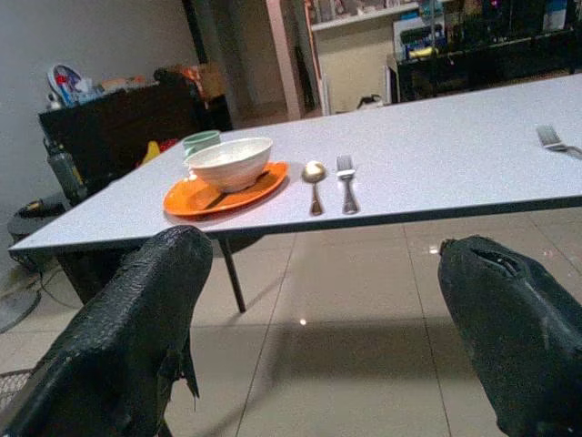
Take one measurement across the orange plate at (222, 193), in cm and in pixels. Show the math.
Actual size ≈ 19.6 cm
Endpoints: (163, 205), (283, 182)
Size in the image = √((283 − 163)² + (205 − 182)²) = 122 px
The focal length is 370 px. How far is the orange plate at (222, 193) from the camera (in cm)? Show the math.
Depth = focal length × actual size ÷ size in the image = 370 × 19.6 ÷ 122 = 59.4 cm
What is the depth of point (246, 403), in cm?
103.5
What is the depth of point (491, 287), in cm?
7.7
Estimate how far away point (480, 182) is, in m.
0.477
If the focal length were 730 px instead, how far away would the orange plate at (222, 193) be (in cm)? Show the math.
Depth = focal length × actual size ÷ size in the image = 730 × 19.6 ÷ 122 = 117.3 cm
